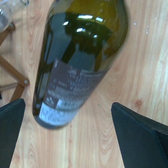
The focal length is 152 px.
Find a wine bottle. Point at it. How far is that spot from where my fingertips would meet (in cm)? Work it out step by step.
Where the fingertips would meet: pixel (67, 104), depth: about 14.9 cm
Wine bottle: pixel (75, 66), depth: about 12.6 cm
Forward = object depth - fingertip depth = 12.6 - 14.9 = -2.3 cm
Right of the fingertips: about 0.6 cm
Down from the fingertips: about -3.4 cm
Total distance = sqrt(forward^2 + right^2 + down^2) = sqrt((-2.3)^2 + 0.6^2 + (-3.4)^2) = 4.1 cm
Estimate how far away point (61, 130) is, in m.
0.369
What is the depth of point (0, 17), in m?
0.304
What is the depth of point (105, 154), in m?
0.324
